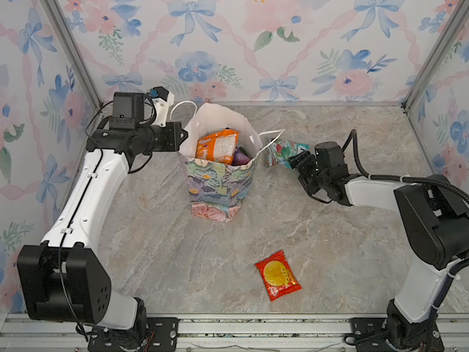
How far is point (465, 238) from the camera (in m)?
0.51
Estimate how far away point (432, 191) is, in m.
0.57
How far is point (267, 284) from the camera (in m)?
0.82
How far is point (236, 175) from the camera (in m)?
0.78
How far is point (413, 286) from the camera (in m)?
0.60
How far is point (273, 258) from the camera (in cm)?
87.4
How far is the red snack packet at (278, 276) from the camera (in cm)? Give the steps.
Endpoints: (263, 283), (292, 268)
True size ≈ 8.4 cm
Size in the image = sqrt((292 - 263)^2 + (283 - 268)^2) = 33 px
Focal length ≈ 330 px
Depth = focal length * true size / size in the image = 330 * 8.4 / 33 = 84.0 cm
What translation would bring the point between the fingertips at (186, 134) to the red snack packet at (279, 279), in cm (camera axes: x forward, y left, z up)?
0.0, -23.4, -36.8
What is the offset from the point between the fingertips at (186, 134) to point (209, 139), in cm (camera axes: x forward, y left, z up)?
7.7, -5.0, -1.5
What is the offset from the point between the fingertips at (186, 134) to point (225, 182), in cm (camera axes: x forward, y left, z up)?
-3.1, -9.8, -11.9
